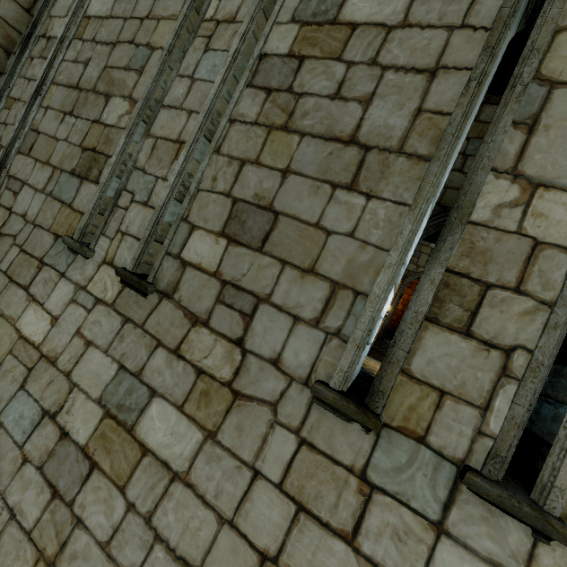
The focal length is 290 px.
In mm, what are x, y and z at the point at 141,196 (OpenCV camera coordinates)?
(-1489, -916, 3003)

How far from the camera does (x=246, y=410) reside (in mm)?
2124

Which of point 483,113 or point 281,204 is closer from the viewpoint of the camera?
point 281,204

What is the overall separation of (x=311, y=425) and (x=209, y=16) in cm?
417

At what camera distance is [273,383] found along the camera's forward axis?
214cm

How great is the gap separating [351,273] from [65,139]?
159 inches

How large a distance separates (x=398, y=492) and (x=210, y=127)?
11.2 ft

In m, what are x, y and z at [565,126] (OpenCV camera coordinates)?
(1.77, -0.98, 1.80)

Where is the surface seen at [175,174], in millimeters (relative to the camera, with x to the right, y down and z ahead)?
(-1081, -1089, 2866)

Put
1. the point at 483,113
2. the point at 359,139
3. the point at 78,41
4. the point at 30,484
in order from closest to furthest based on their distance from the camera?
1. the point at 359,139
2. the point at 30,484
3. the point at 78,41
4. the point at 483,113

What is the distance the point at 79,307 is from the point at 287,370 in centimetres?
228

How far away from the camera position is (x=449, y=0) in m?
2.21

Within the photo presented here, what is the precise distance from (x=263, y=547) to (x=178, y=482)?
2.39 feet

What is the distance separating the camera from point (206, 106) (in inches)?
113

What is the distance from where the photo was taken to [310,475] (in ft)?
6.16

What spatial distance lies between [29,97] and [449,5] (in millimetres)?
5349

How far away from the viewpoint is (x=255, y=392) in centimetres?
215

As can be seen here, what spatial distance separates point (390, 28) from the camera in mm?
2351

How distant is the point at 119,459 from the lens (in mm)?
2264

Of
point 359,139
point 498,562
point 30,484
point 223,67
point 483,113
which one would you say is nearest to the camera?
point 498,562

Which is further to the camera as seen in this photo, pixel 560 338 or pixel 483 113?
pixel 483 113

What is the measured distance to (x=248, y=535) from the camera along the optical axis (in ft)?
6.12

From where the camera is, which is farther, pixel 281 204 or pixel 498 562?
pixel 281 204
